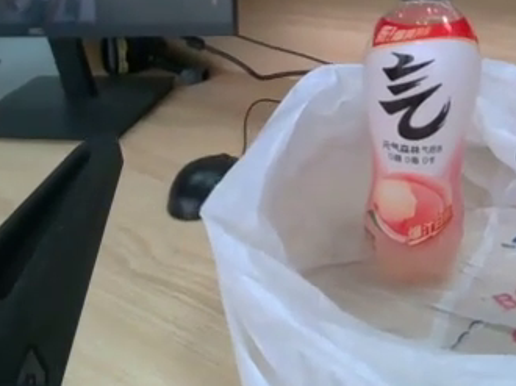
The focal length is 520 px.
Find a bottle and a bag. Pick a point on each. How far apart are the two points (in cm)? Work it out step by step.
Bottle: at (422, 57), depth ~ 26.7 cm
Bag: at (443, 378), depth ~ 24.3 cm
Offset across the image ~ 15.8 cm
Depth offset = 26.7 - 24.3 = 2.4 cm
Distance = sqrt(offset across the image**2 + depth offset**2) = sqrt(15.8**2 + 2.4**2) = 16.0 cm
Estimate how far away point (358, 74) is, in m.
0.346
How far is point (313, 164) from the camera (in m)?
0.365
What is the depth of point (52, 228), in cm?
8.9
